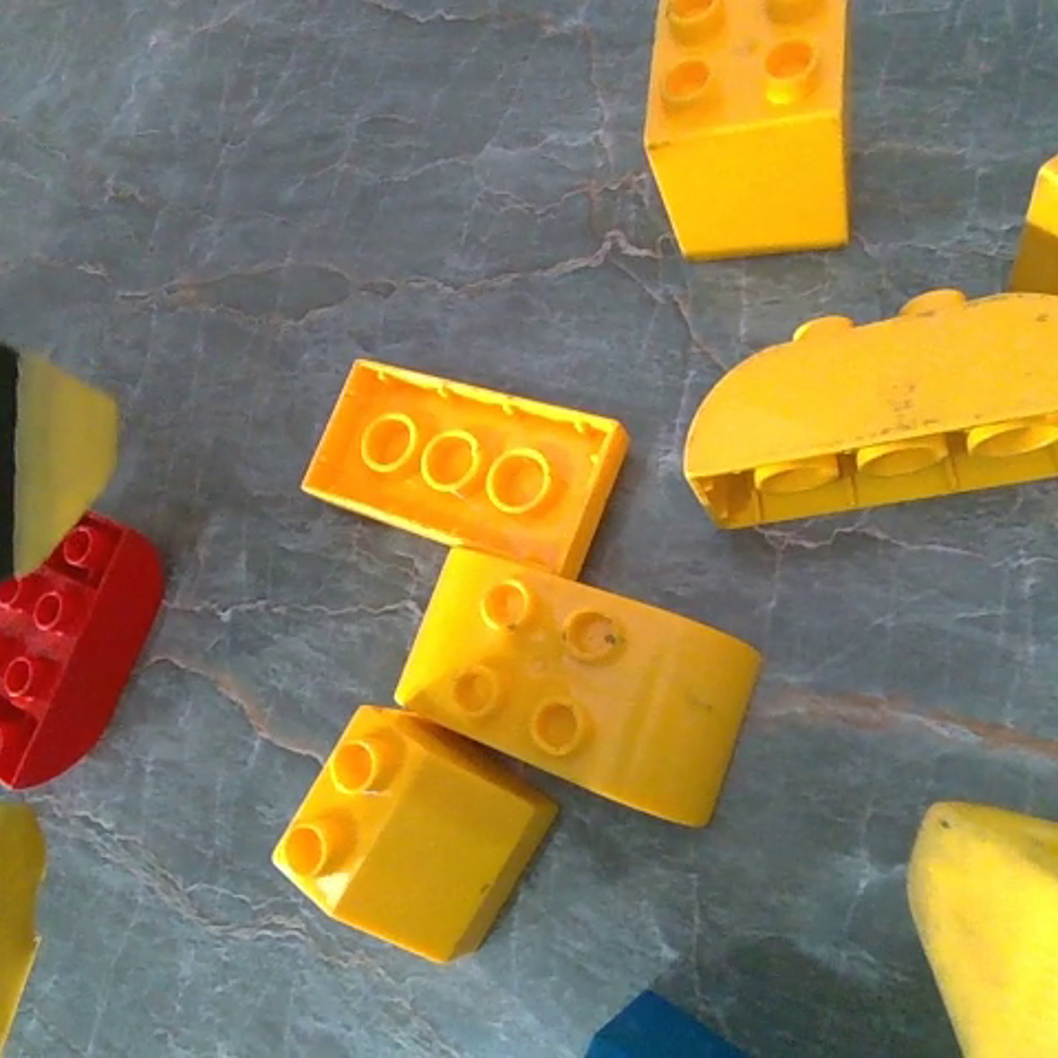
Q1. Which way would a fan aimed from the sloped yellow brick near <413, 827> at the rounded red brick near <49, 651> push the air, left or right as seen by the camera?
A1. left

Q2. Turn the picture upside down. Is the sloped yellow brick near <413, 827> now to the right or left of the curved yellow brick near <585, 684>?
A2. right

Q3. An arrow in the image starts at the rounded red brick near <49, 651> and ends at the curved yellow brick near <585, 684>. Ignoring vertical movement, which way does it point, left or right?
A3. right

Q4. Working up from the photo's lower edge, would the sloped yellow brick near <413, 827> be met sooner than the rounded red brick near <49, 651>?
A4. yes

